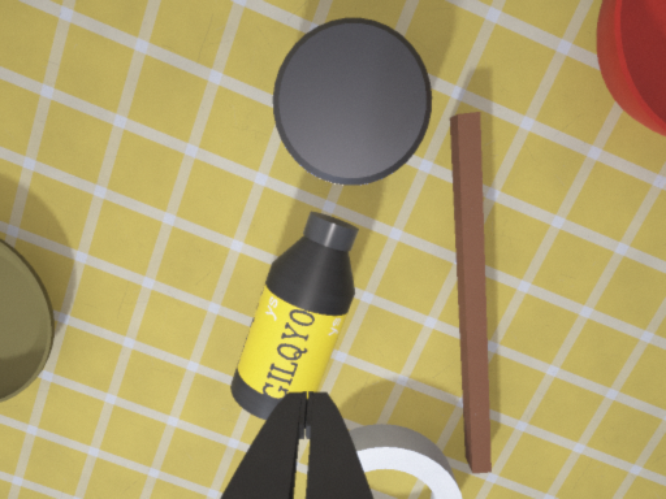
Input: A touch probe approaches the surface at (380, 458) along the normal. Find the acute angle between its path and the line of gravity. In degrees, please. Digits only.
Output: 0
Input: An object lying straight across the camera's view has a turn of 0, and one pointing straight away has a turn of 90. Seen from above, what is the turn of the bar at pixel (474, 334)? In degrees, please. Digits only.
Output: 84
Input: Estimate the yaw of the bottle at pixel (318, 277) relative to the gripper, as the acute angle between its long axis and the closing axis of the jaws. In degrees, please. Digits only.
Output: 70
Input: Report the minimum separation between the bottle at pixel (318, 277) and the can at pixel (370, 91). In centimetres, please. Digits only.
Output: 2
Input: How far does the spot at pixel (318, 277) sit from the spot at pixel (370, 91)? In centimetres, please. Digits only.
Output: 10
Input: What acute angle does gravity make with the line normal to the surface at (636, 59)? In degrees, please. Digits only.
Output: 0
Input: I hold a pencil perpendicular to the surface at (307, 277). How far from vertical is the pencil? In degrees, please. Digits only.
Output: 31
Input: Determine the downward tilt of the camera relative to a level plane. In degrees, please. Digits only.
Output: 79
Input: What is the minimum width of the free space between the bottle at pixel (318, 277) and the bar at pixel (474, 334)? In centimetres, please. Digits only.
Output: 6
